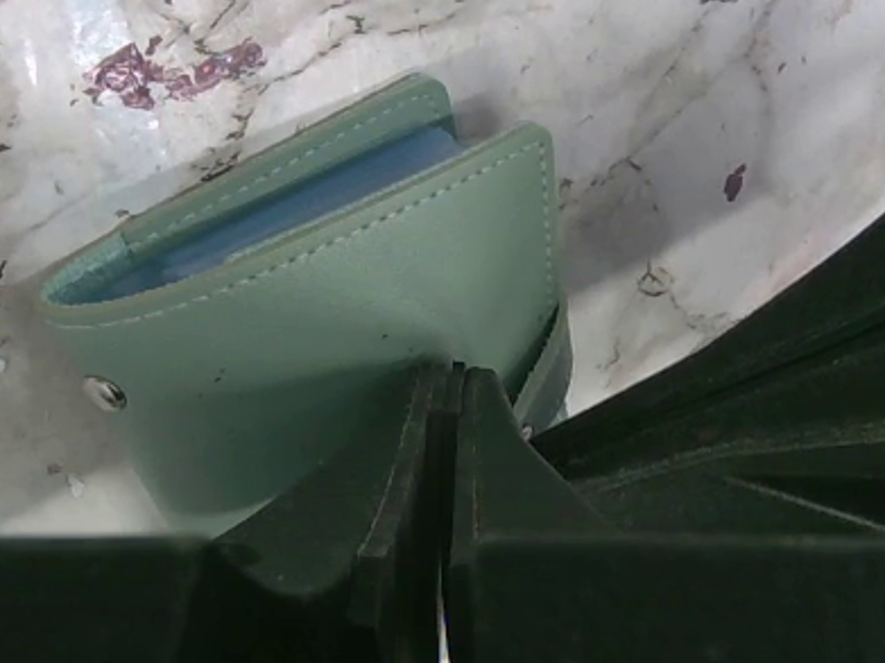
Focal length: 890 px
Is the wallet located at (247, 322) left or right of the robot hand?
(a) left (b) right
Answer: a
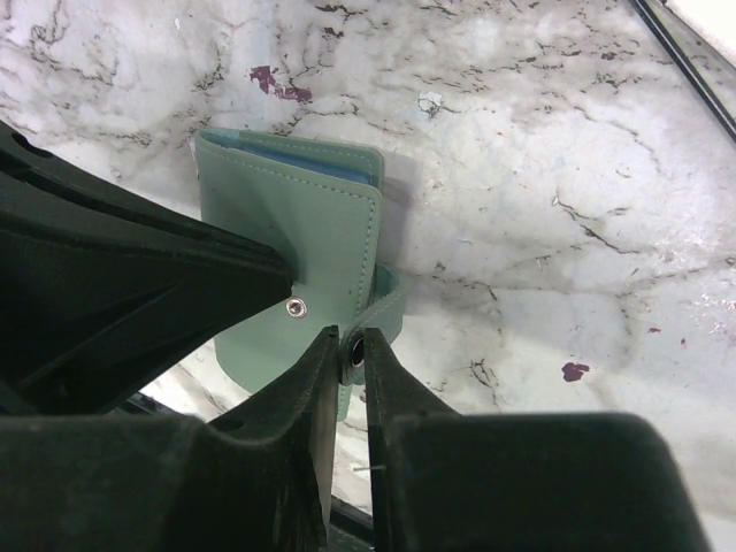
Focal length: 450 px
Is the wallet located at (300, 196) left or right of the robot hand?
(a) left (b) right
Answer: a
